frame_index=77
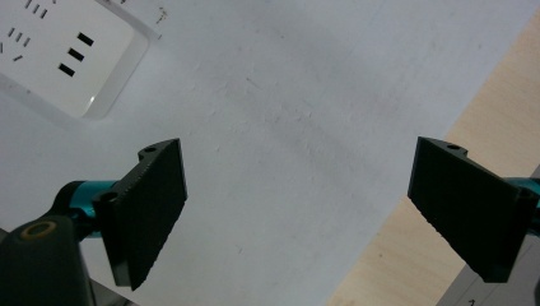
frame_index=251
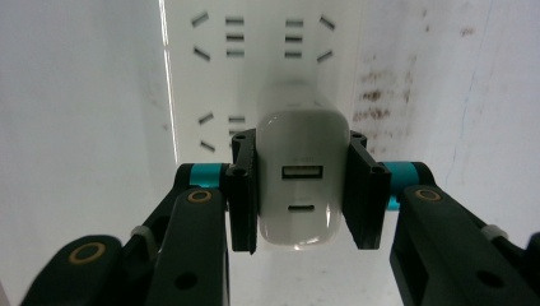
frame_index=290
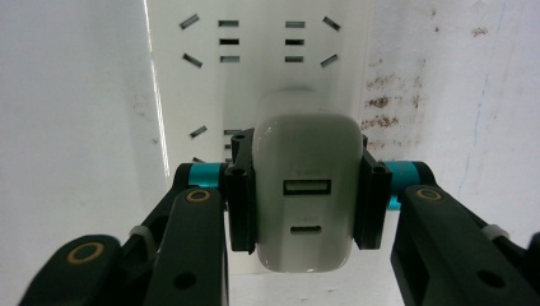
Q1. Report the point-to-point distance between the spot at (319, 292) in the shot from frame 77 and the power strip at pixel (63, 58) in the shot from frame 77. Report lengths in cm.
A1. About 30.5 cm.

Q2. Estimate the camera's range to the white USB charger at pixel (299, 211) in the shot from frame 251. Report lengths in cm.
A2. About 9.9 cm.

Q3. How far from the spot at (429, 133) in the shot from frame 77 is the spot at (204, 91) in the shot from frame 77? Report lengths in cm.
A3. About 21.6 cm.

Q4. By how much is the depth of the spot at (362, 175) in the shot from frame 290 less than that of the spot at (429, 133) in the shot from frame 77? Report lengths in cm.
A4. 17.9 cm.

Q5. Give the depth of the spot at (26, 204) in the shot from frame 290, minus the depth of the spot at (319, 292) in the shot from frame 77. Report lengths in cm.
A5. -12.3 cm.

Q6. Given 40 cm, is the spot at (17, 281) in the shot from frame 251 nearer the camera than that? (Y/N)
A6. Y.

